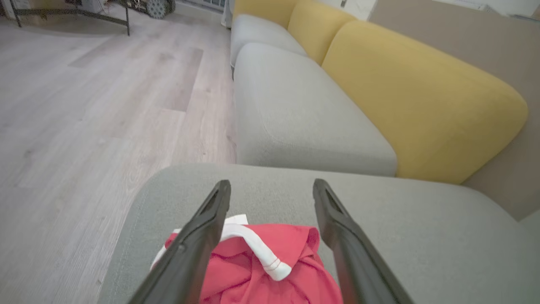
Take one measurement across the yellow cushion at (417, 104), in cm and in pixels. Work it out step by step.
True span: about 43.0 cm
Endpoints: (395, 153), (442, 52)
Span in the image = sqrt((442 - 395)^2 + (153 - 52)^2) = 111 px
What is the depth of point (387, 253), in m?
0.399
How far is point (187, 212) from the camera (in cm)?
35.6
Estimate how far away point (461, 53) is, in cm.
90.0
